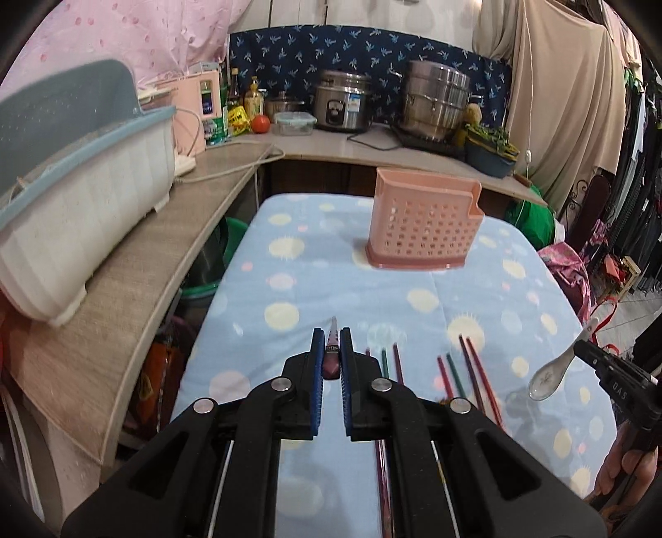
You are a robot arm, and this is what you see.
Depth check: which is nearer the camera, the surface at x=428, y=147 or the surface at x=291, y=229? The surface at x=291, y=229.
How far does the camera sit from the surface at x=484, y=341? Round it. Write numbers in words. Thirty-one centimetres.
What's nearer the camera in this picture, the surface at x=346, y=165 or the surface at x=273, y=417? The surface at x=273, y=417.
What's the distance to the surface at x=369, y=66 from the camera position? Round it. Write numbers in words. Ninety-three centimetres.
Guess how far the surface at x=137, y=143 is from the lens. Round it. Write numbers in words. Twenty-five centimetres.
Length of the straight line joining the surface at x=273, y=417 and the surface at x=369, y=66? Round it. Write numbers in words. One hundred thirty-four centimetres.
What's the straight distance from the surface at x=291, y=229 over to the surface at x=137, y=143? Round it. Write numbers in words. Thirty-two centimetres.
